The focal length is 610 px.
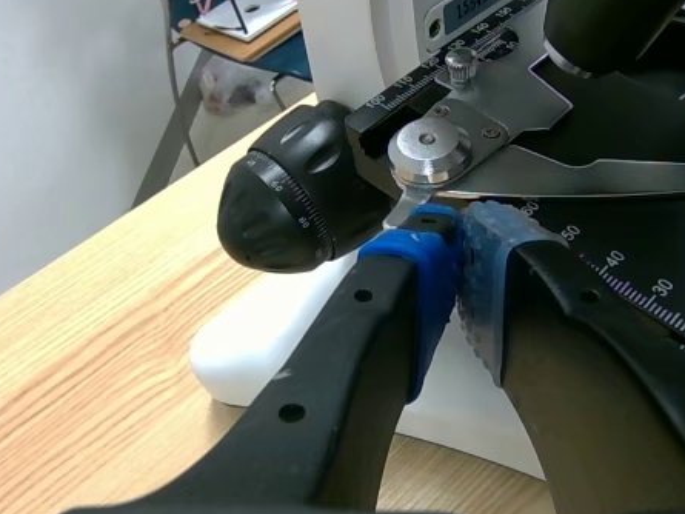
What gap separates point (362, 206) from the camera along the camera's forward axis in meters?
0.202

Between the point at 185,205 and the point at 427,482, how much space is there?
246mm

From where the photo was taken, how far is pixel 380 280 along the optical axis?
9.4cm

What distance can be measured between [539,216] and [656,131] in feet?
0.113

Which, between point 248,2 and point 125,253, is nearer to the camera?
point 125,253

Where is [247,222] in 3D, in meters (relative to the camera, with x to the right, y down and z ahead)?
(-0.030, -0.011, 0.199)

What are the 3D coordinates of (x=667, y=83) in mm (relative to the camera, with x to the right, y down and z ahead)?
(87, -46, 152)

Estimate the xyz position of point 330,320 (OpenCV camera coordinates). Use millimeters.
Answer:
(-2, 9, 85)

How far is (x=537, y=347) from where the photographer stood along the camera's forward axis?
0.308 ft

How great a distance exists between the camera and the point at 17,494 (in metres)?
0.313

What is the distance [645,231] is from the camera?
110 mm

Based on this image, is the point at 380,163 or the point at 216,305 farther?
the point at 216,305

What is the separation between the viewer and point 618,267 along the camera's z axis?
0.107 meters

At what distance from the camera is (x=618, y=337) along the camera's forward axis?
0.075 m

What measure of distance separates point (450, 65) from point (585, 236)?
0.055 meters

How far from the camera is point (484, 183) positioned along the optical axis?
125 millimetres

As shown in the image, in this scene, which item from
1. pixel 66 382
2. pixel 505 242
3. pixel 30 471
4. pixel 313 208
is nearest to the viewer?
pixel 505 242

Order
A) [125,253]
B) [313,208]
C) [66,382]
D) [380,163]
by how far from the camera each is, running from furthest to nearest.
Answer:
[125,253]
[66,382]
[313,208]
[380,163]

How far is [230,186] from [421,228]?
108 millimetres

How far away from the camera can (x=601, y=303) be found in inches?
3.24

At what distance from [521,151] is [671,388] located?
2.86 inches

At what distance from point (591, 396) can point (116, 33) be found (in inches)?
56.51

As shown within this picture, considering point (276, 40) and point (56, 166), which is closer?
point (276, 40)
